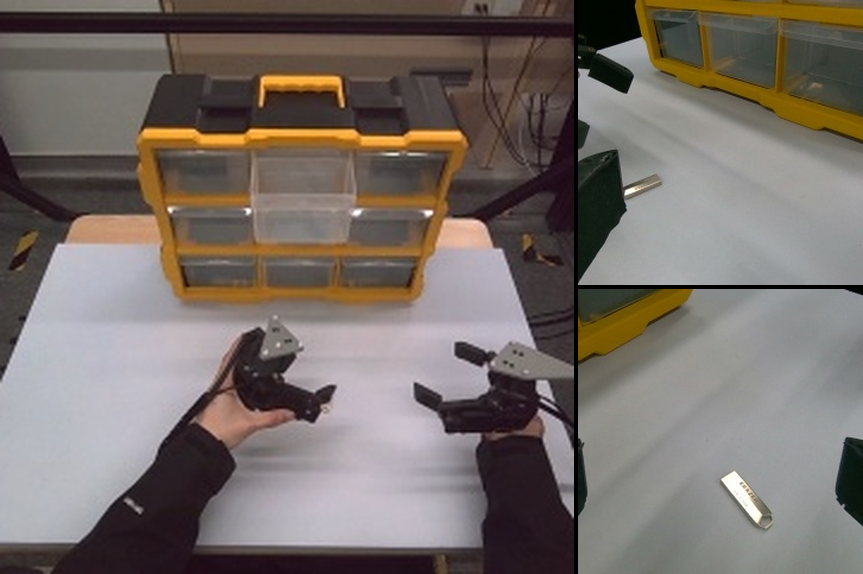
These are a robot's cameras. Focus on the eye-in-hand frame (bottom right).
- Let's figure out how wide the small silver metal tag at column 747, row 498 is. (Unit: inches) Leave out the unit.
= 0.5
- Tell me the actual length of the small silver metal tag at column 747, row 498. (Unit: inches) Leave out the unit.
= 1.5
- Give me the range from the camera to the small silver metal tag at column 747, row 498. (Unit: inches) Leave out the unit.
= 6.1
